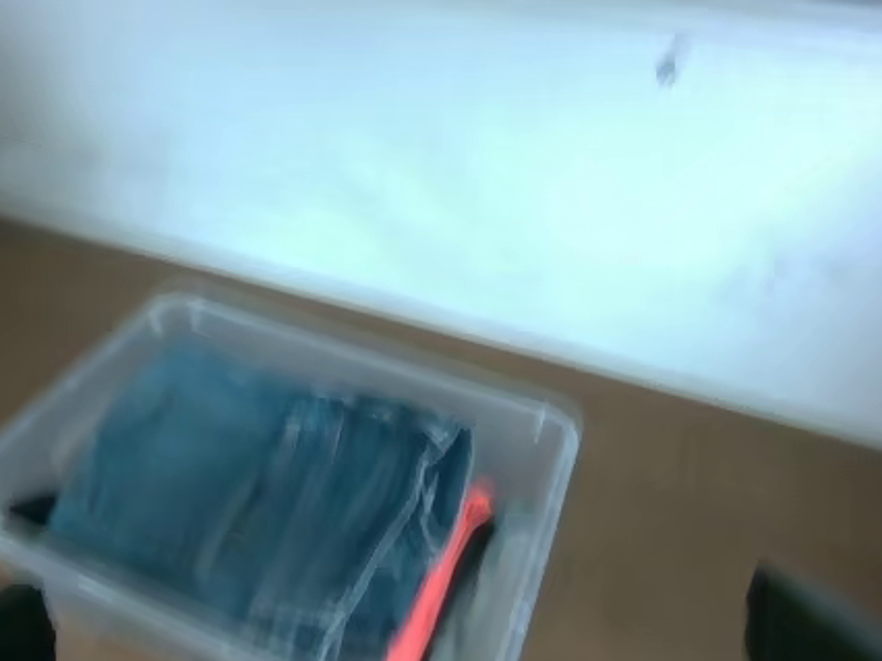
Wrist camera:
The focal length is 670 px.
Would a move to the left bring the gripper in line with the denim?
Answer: Yes
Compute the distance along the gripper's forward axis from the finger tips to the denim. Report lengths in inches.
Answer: 14
